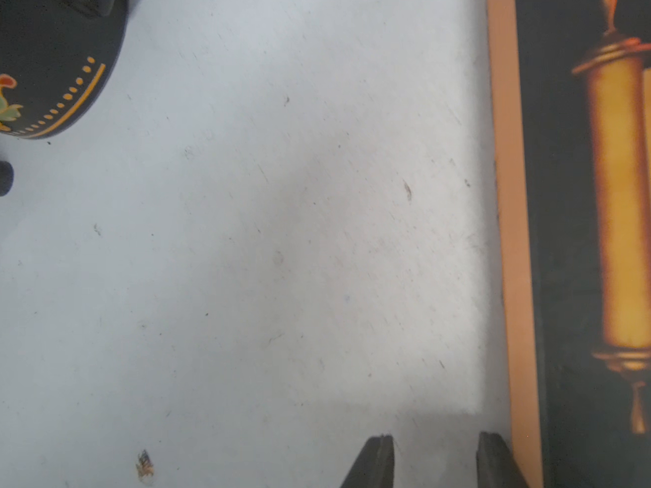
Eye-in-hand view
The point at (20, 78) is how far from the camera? 167 millimeters
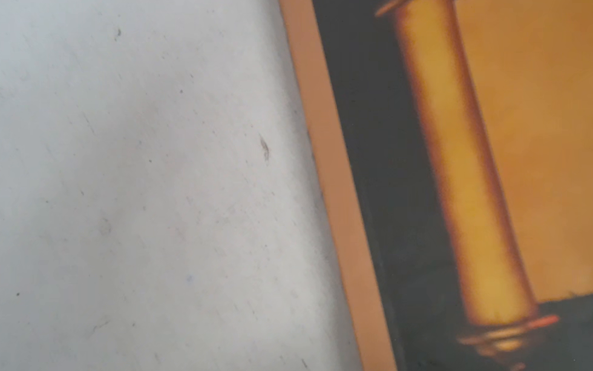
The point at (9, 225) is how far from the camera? 129 millimeters
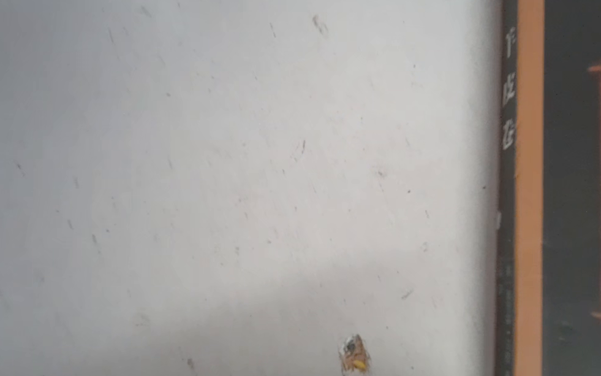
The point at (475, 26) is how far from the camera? 153 millimeters
